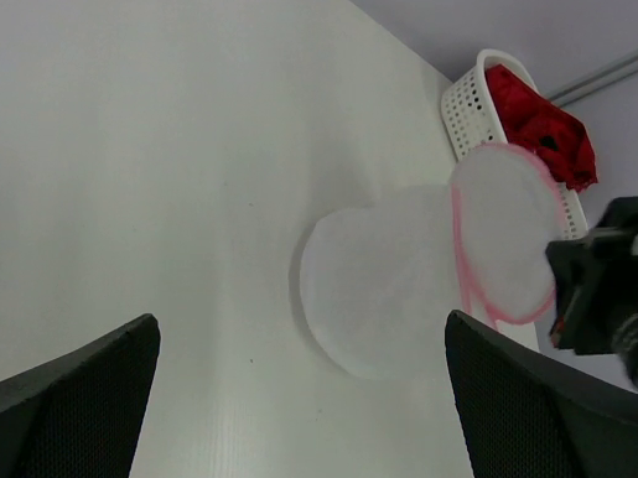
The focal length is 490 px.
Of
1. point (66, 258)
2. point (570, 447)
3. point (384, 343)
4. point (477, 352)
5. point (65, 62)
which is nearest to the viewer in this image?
point (570, 447)

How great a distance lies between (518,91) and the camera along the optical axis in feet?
2.65

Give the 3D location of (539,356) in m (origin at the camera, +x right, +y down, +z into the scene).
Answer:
(0.049, 0.026, 0.109)

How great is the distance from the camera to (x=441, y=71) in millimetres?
809

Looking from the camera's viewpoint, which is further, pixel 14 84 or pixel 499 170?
pixel 499 170

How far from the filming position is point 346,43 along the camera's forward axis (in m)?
0.63

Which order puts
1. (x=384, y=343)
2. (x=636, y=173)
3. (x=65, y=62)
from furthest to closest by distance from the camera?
1. (x=636, y=173)
2. (x=384, y=343)
3. (x=65, y=62)

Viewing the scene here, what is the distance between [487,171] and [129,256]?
28.3 centimetres

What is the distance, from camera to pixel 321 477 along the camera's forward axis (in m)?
0.40

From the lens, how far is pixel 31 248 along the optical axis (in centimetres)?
29.6

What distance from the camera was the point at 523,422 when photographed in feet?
0.31

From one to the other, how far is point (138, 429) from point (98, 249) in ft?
0.74

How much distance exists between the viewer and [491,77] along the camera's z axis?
30.53 inches

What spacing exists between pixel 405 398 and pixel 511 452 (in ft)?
1.39

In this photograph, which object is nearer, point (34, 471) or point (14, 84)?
point (34, 471)

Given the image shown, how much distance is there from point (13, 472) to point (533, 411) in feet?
0.30

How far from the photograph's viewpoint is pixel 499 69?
782 millimetres

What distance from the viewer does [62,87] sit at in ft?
1.12

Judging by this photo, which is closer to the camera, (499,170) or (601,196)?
(499,170)

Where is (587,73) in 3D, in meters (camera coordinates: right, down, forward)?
(0.464, -0.285, 0.863)

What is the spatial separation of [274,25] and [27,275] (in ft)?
1.24

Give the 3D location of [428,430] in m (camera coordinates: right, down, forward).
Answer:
(0.117, 0.206, 0.515)

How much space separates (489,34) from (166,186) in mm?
609
